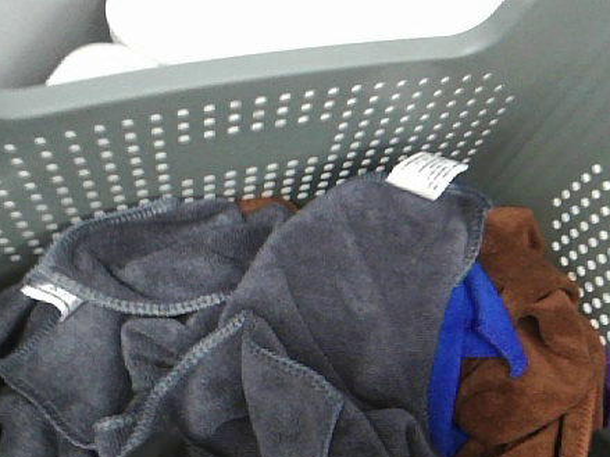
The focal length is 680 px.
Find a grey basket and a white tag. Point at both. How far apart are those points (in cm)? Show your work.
Grey basket: pixel (575, 103), depth ≈ 33.8 cm
White tag: pixel (424, 172), depth ≈ 32.9 cm
Offset in the image plane ≈ 8.3 cm
Depth offset = 33.8 − 32.9 = 0.9 cm
Distance = √(offset in the image plane² + depth offset²) = √(8.3² + 0.9²) = 8.3 cm
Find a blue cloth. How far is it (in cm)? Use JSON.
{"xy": [477, 325], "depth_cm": 34.0}
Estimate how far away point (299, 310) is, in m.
0.322
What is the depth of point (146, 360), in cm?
31.1
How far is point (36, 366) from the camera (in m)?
0.305
